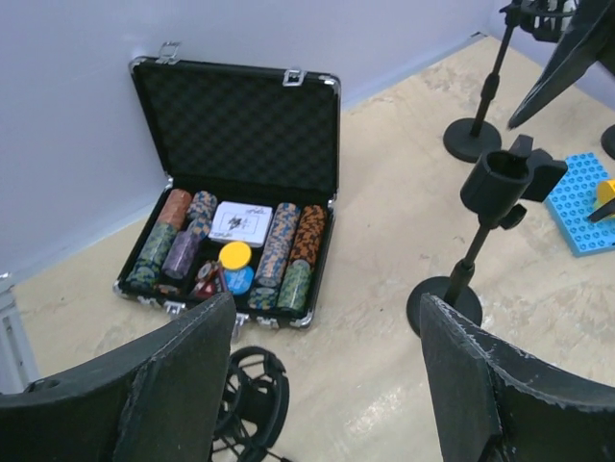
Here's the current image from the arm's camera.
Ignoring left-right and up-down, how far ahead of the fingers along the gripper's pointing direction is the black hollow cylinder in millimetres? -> About 161 millimetres.
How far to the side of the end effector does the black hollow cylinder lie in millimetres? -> Roughly 124 millimetres right for the black hollow cylinder.
